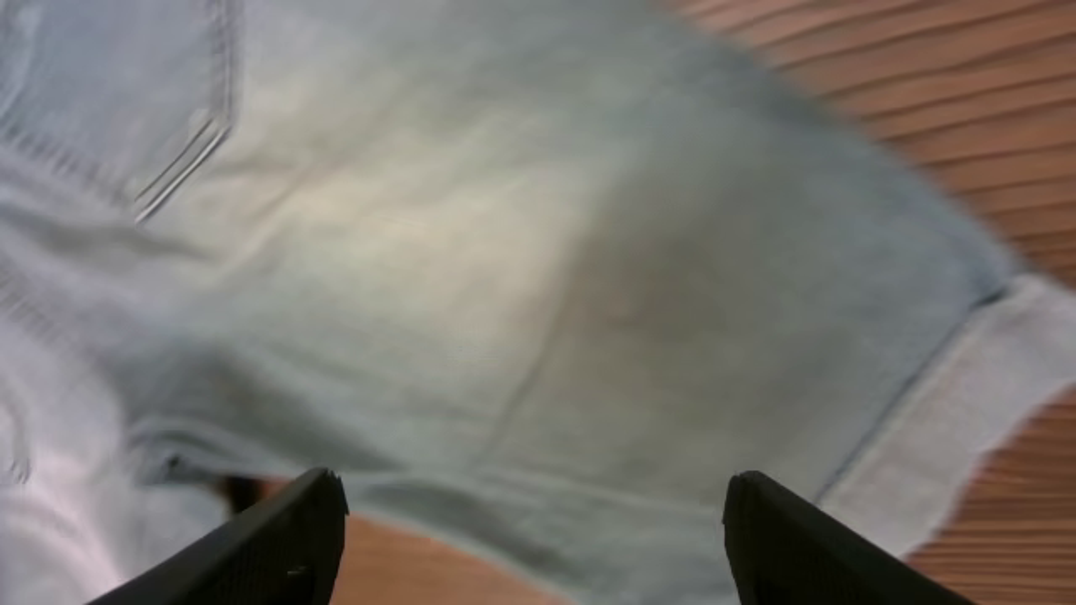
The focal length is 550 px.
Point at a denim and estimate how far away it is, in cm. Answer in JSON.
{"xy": [461, 249], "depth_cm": 22.1}
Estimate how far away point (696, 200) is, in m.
0.194
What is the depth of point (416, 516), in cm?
25.8
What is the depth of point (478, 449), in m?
0.241
